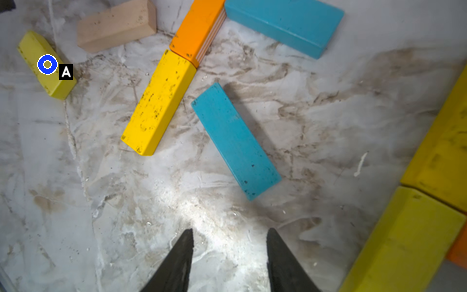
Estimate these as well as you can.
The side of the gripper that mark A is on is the left.
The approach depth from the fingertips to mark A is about 5.5 in.
